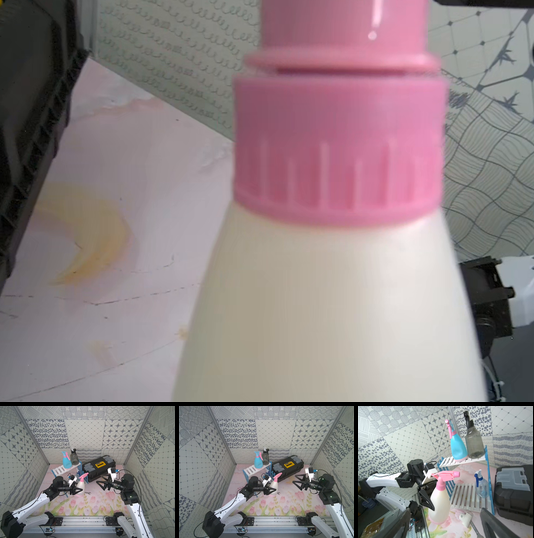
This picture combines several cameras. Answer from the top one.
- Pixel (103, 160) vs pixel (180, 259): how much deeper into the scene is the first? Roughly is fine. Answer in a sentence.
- Subtracting the depth of pixel (180, 259) from that of pixel (103, 160) gives 0.09 m.
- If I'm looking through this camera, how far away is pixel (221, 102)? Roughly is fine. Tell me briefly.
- The photo places pixel (221, 102) at a depth of 0.78 m.
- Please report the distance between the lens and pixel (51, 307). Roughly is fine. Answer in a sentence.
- Seen from the camera, pixel (51, 307) lies at a depth of 0.38 m.
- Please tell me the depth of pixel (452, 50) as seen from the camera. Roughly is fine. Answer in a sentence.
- The distance from the camera to pixel (452, 50) comes out to 0.58 m.
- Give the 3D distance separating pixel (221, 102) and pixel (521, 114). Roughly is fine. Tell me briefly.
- Going straight from pixel (221, 102) to pixel (521, 114) covers 0.55 m.
